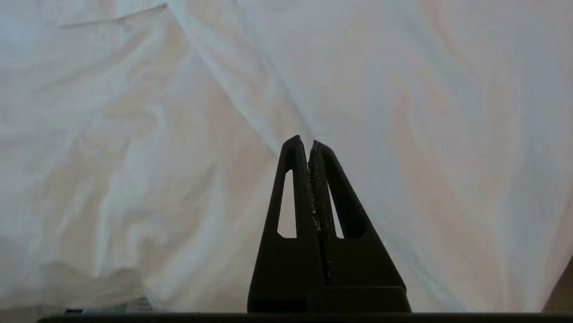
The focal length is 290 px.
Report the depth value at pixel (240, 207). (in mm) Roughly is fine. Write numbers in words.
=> Two hundred forty-four millimetres.
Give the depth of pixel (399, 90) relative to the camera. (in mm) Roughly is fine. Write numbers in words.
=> Two hundred forty-five millimetres.
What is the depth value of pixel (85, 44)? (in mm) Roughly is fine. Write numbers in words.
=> Two hundred sixty-five millimetres.
